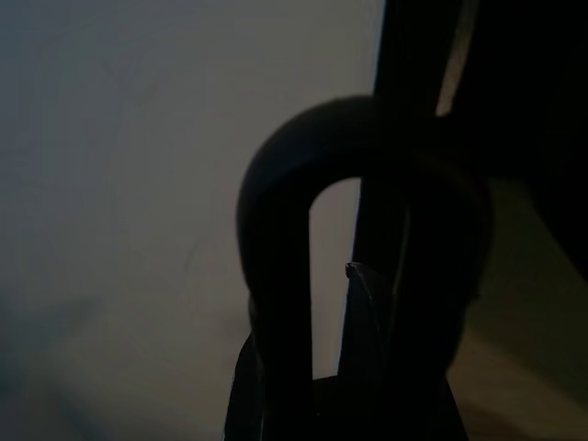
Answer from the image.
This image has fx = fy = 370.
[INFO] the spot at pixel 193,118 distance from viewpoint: 0.229 m.
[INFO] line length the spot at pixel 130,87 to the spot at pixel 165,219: 0.094 m.
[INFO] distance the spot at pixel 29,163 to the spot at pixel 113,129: 0.071 m.
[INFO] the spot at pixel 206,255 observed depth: 0.285 m.
